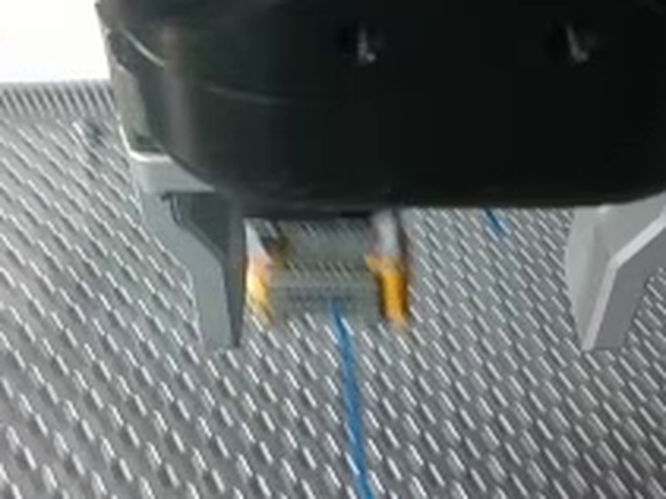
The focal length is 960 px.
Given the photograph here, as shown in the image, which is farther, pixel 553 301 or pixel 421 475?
pixel 553 301

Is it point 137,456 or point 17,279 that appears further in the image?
point 17,279

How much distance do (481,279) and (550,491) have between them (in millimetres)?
166

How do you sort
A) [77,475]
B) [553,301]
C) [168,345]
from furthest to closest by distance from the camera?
[553,301], [168,345], [77,475]

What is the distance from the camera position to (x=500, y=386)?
502mm

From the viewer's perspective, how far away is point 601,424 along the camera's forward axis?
0.49 metres

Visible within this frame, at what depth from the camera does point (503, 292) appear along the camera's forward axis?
57.6 cm

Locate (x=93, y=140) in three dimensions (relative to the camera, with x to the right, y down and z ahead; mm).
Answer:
(-159, -72, 639)

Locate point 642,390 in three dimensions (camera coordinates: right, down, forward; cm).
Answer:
(16.9, 7.7, 52.1)

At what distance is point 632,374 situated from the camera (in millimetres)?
532

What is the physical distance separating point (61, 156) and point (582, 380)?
34.9 cm

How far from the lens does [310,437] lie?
0.45 m

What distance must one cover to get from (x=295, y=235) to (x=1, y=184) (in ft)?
0.90

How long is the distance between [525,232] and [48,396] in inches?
13.14

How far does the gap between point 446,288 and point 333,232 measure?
0.21 metres

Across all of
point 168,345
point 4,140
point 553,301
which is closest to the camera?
point 168,345

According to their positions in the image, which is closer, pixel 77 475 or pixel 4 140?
pixel 77 475

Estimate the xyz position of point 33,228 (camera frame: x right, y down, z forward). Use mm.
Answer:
(-170, -12, 546)

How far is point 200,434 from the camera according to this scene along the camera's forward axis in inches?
17.30

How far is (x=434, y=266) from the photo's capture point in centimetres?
58.5

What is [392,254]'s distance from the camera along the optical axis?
371mm

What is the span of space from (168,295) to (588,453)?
0.23 m

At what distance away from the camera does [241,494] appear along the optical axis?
1.352 ft
